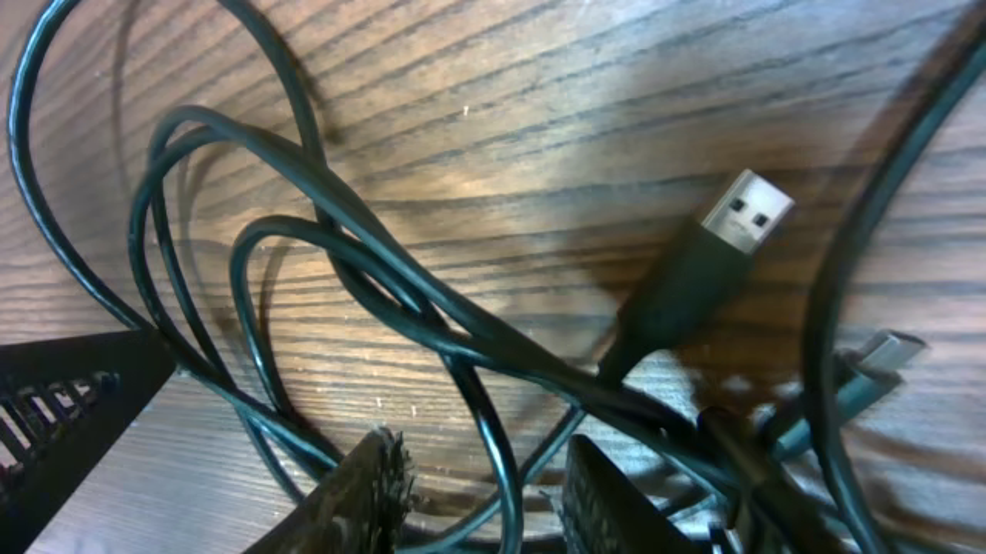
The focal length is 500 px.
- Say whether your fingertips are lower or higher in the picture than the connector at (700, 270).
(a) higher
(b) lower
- (b)
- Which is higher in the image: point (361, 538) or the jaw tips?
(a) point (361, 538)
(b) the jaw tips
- (b)
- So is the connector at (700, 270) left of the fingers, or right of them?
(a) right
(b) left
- (a)
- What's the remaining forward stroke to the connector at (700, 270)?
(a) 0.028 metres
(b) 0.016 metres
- (b)
